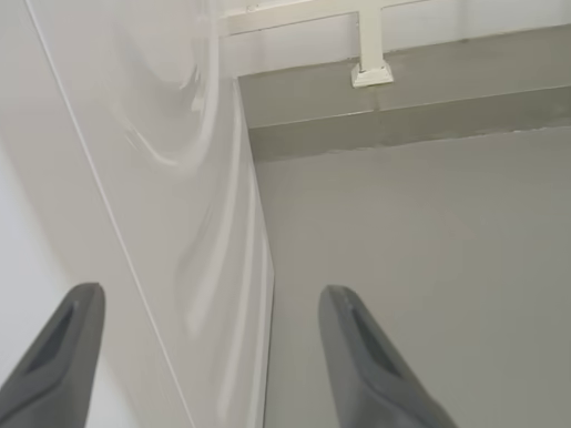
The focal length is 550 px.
How far away from the viewer does the spot at pixel (476,38) sit (inches)? Tell me briefly.
I'd estimate 31.1 in.
Which one is closer to the lens, the spot at pixel (426,10) or the spot at pixel (26,409), in this image? Tell me briefly.
The nearer one is the spot at pixel (26,409).
Measure the straight-line distance from the spot at pixel (426,10) to the spot at pixel (26,409). Measure in inches. Tell me briefly.
Straight line: 30.6 in.
The spot at pixel (1,224): more than 2.7 in from the lens or not? Yes or no?
yes
Using depth, how far is the spot at pixel (71,121) from the spot at pixel (1,224) (inches)? Tell me briefly.
About 1.6 in apart.
How far away from the viewer does the spot at pixel (557,65) sit (inches)? Tell me briefly.
It's 28.2 in away.
